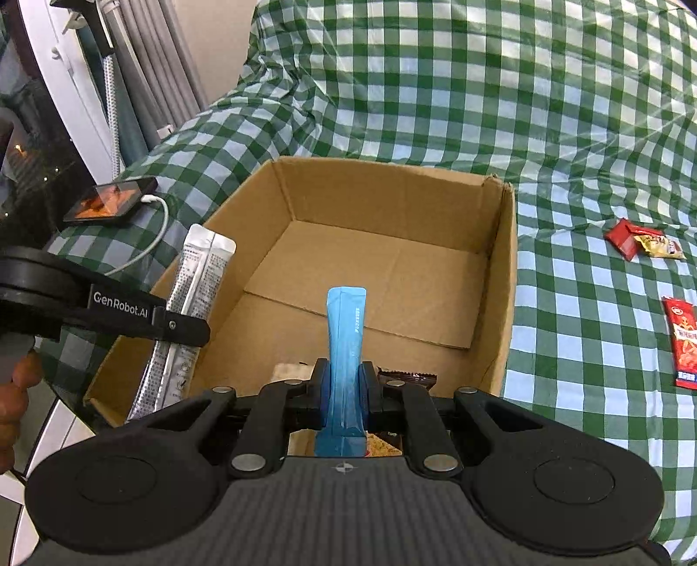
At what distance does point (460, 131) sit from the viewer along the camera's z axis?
0.501 meters

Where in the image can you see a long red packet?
[685, 344]

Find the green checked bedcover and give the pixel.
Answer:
(566,131)

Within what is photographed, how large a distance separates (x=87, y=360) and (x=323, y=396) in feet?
0.957

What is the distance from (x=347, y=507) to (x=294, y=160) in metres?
0.373

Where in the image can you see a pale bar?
(291, 372)

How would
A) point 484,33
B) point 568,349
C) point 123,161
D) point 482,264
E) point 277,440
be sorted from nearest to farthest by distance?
point 277,440, point 568,349, point 482,264, point 484,33, point 123,161

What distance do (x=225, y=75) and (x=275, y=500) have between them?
1.063 metres

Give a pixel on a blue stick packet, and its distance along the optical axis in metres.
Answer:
(345, 335), 0.142 metres

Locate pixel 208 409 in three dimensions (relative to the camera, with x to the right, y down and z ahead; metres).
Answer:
(-0.036, 0.031, 0.076)

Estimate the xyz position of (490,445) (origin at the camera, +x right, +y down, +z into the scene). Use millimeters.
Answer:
(32, 33, 60)

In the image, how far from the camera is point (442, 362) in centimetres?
28.1

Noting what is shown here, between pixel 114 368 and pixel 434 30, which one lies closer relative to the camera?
pixel 114 368

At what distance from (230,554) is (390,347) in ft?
0.900

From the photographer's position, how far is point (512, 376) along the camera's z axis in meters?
0.280

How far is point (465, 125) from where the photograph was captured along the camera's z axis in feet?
1.615

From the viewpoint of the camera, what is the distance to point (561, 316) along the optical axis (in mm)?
310

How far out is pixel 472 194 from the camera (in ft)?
0.976

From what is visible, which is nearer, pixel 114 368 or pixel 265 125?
pixel 114 368

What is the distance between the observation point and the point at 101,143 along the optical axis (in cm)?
75.7

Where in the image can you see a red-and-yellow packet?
[644,240]

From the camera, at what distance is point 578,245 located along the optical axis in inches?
14.27
